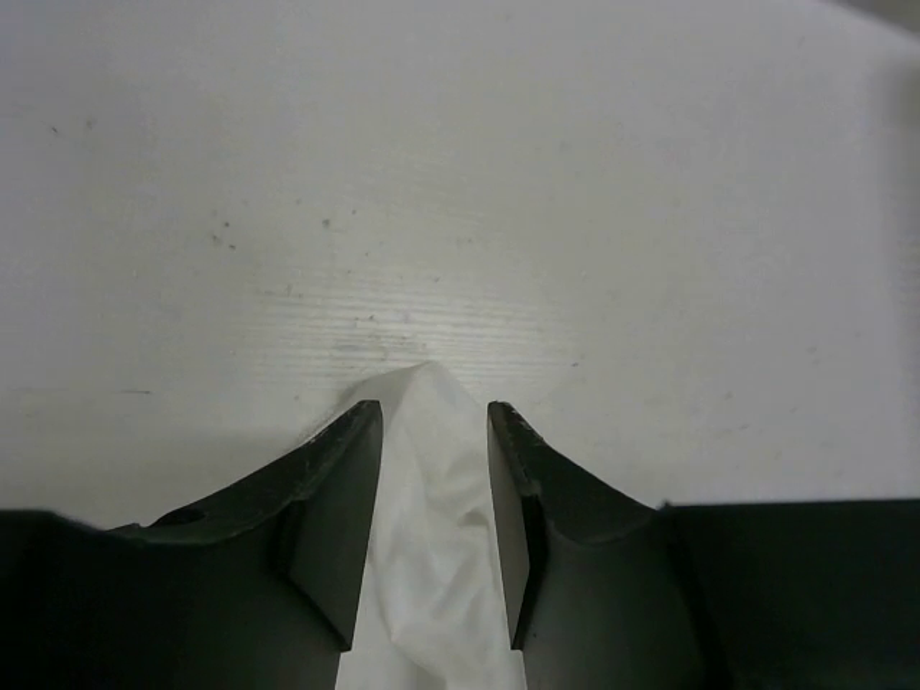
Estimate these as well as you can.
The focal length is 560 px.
The distance from the camera to the thin white fabric garment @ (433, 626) comes out to 240mm.
